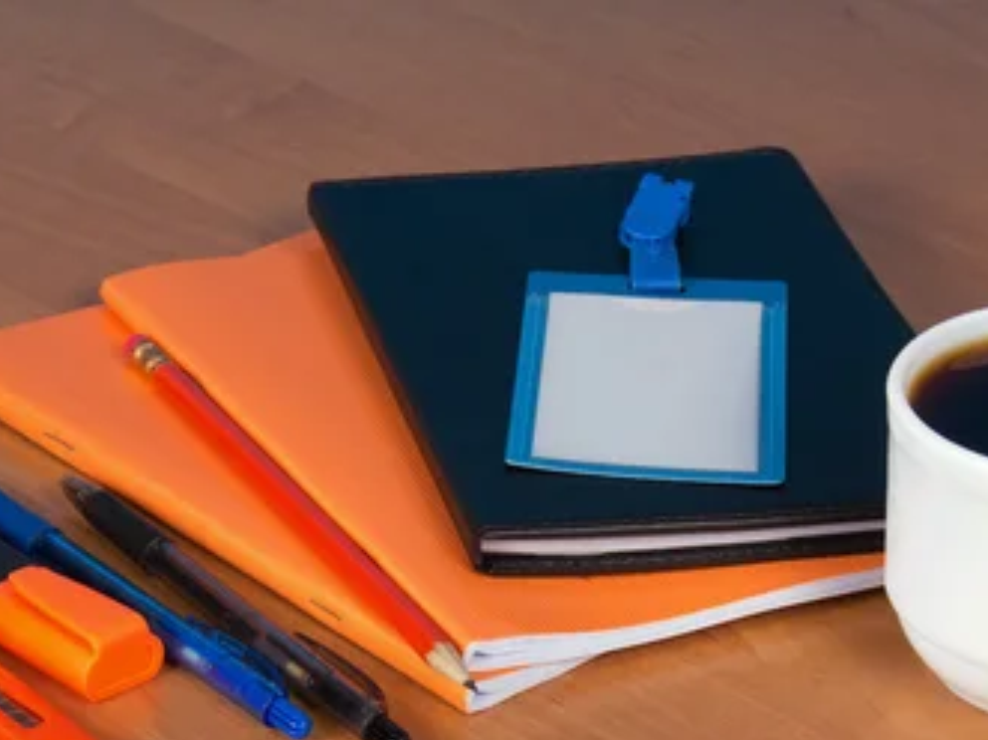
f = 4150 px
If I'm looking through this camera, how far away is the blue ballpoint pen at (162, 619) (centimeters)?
Maybe 89.9 centimeters.
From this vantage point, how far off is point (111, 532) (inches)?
I'd estimate 36.6 inches.
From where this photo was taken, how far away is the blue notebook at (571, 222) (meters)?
I'd say 1.015 meters.
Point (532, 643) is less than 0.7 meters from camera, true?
No
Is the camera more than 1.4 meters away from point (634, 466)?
No
